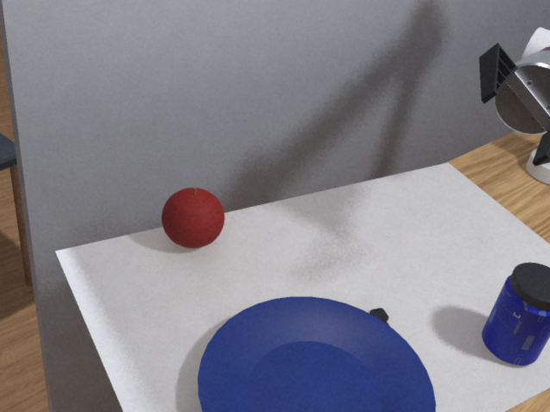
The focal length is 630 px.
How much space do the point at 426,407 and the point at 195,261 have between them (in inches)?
13.16

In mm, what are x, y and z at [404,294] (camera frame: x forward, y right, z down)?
(809, 167, 115)

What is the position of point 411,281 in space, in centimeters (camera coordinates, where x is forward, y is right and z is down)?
(83.1, 18.0, 10.1)

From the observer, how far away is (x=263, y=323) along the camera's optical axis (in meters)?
0.720

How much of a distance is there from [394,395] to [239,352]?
172mm

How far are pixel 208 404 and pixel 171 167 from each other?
2.051 feet

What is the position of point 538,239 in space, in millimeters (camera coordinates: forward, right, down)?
(947, 402, 51)

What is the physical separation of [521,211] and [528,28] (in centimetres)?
104.4

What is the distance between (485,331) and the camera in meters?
0.750

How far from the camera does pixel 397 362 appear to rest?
0.698 metres

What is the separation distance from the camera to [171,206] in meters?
0.793

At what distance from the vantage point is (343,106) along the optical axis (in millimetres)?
1425

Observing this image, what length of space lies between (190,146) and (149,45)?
229 mm

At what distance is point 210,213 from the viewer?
2.595 ft

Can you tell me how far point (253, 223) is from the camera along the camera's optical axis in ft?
2.910

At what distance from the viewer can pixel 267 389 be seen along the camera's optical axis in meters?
0.661

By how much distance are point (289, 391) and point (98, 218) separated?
58.7 centimetres

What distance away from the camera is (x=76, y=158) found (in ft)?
3.353
